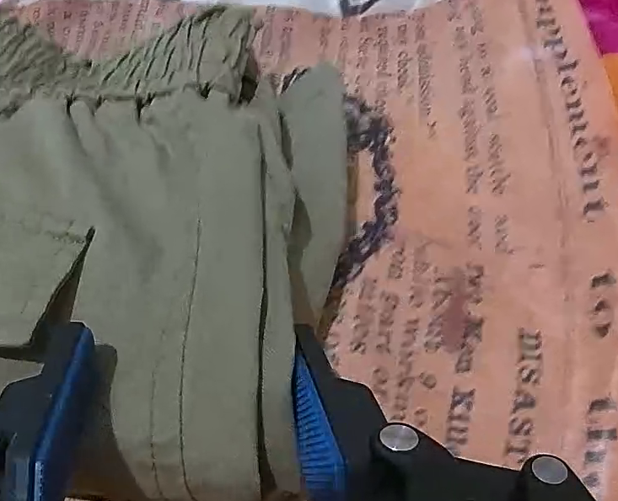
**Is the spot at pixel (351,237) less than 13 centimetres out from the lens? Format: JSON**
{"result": false}

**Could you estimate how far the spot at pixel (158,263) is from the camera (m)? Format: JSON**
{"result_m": 0.137}

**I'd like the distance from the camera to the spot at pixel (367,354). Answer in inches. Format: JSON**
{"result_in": 6.2}

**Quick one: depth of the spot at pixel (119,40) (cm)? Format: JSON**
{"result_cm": 27.1}

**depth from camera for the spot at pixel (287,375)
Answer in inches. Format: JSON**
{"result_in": 4.6}

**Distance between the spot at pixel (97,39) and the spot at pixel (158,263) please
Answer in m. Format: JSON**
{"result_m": 0.208}

